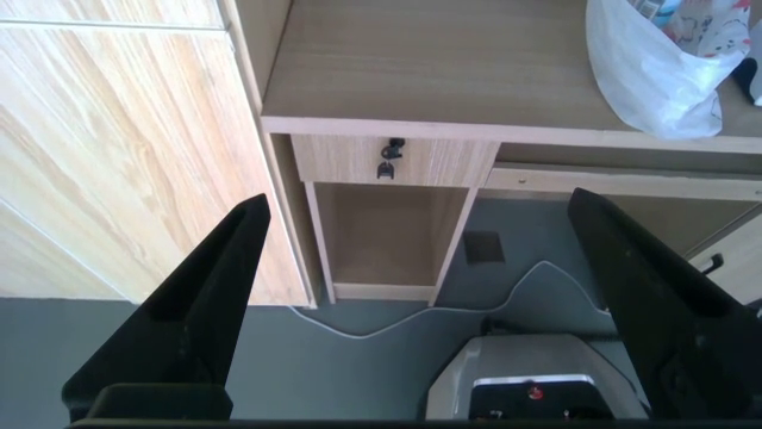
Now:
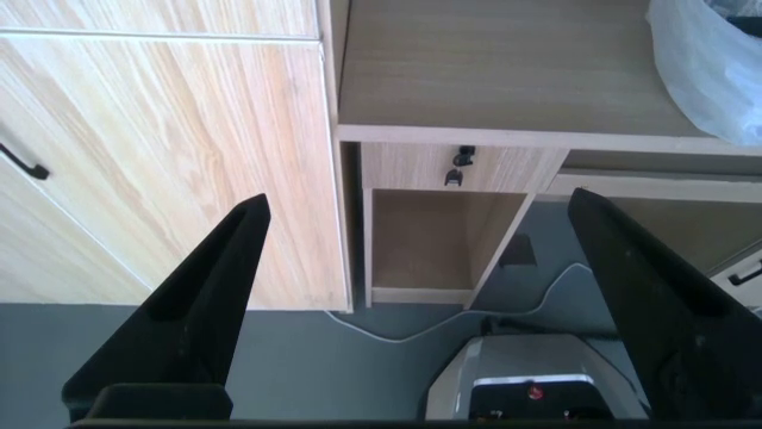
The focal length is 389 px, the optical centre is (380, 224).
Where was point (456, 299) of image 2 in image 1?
[420, 296]
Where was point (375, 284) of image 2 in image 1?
[336, 280]
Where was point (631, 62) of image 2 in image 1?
[567, 56]
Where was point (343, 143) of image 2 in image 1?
[275, 135]
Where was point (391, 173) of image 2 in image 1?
[326, 166]
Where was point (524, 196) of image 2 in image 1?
[467, 190]
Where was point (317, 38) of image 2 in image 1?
[222, 28]
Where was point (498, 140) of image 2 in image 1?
[423, 132]
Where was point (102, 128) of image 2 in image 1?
[26, 117]
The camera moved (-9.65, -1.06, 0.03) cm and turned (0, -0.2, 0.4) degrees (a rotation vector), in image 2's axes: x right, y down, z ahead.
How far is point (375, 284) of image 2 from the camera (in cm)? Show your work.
Same point in image 1: (336, 280)
Lens distortion: small
With the camera's turn undone = (336, 280) rotated by (0, 0.2, -0.4) degrees = (338, 280)
Disparity in x = 338 - 375 = -37 px
Pixels from centre = 338 - 380 = -42 px
Depth = (focal length * move right - pixels from centre * move ahead) / disparity = (389 * (-9.65) - (-42) * 0.03) / (-37) = (-3753.85 - (-1.26)) / (-37) = -3752.59 / (-37) = 101.4 cm
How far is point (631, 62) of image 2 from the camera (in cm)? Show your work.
Same point in image 1: (567, 56)
Lens distortion: small
With the camera's turn undone = (567, 56) rotated by (0, 0.2, -0.4) degrees = (567, 54)
Disparity in x = 567 - 631 = -64 px
Pixels from centre = 567 - 380 = 187 px
Depth = (focal length * move right - pixels from centre * move ahead) / disparity = (389 * (-9.65) - 187 * 0.03) / (-64) = (-3753.85 - 5.61) / (-64) = -3759.46 / (-64) = 58.7 cm
